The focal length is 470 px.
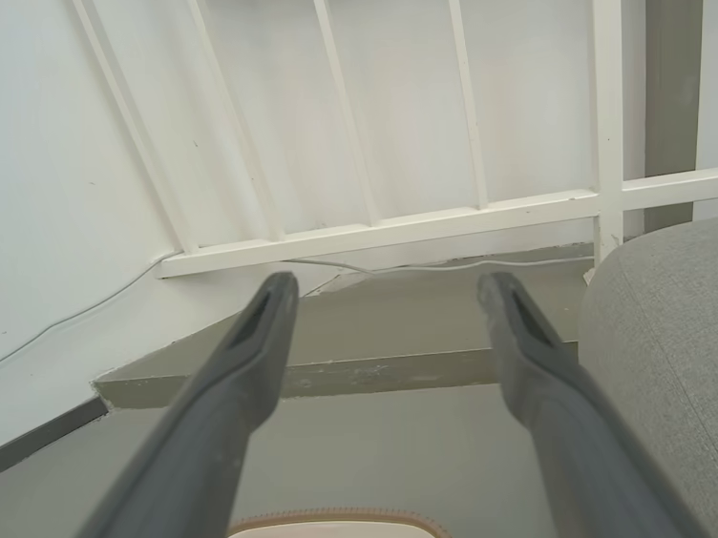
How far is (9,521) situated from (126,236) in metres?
0.52

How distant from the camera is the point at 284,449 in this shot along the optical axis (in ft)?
2.56

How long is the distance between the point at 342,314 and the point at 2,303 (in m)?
0.62

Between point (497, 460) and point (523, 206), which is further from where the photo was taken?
point (523, 206)

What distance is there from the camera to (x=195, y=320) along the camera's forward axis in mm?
1048

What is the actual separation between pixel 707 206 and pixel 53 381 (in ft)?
4.34

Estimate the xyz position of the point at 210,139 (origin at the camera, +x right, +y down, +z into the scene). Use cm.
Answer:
(-30.3, -26.5, 95.3)

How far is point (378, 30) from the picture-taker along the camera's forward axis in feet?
2.98

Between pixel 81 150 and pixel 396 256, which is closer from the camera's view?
pixel 81 150

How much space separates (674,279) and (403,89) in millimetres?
713

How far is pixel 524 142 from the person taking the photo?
0.96 m

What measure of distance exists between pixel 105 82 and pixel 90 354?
525 millimetres

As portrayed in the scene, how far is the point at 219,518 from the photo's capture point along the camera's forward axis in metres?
0.07

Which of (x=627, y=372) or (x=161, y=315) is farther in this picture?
(x=161, y=315)

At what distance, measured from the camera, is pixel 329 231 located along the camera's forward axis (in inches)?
34.46

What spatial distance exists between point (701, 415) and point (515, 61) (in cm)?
79.7

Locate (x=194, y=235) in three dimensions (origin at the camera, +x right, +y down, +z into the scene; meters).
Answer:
(-0.333, -0.069, 0.958)

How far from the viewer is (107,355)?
3.177 feet

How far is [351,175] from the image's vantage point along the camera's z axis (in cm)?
106.3

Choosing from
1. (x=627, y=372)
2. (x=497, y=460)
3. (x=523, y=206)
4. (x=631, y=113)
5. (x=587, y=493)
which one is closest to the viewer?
(x=587, y=493)

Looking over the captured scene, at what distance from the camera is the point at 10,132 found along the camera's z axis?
778mm

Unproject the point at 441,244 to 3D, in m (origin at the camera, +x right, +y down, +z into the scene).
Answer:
(0.190, -0.056, 1.065)

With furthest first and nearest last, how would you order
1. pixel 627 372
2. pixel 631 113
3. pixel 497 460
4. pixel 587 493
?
pixel 631 113 > pixel 497 460 > pixel 627 372 > pixel 587 493
